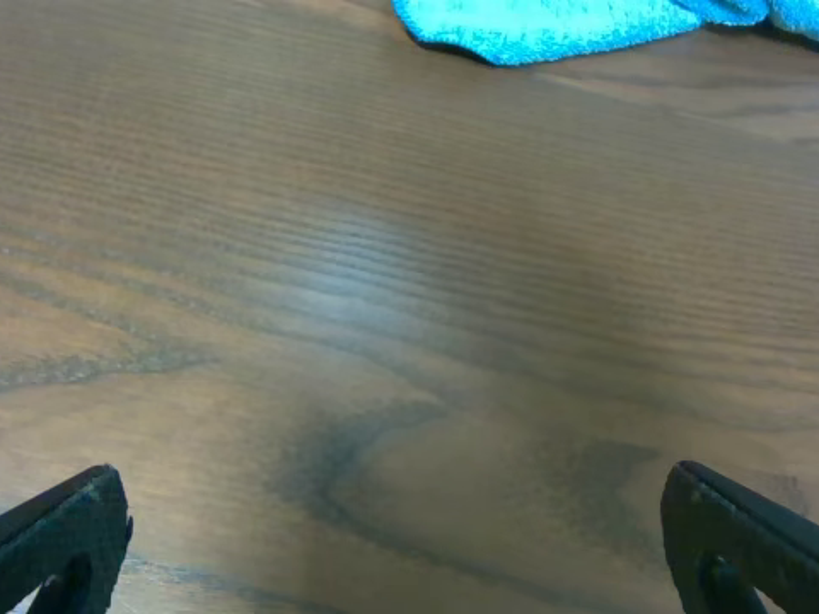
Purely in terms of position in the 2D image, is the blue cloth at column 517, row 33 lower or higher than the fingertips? The blue cloth at column 517, row 33 is higher in the 2D image.
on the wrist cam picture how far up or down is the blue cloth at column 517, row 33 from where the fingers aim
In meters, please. Go 0.080 m up.
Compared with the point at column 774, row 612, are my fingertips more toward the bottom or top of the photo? The fingertips are nearer the top of the photo than the point at column 774, row 612.
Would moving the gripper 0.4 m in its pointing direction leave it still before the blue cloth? no
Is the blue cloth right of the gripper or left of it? Pretty sure it's right.
